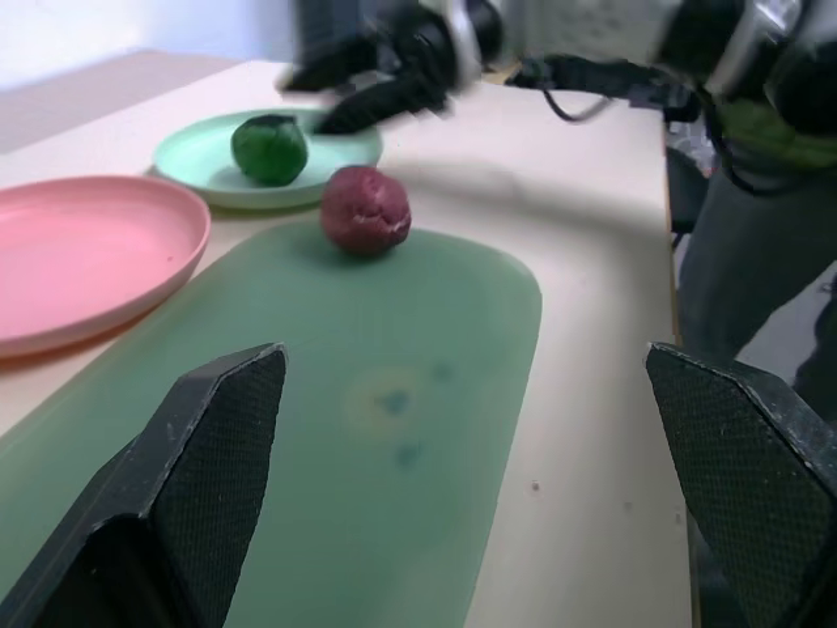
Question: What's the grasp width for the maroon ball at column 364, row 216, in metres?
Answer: 0.055 metres

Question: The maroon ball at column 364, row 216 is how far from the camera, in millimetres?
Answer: 313 millimetres

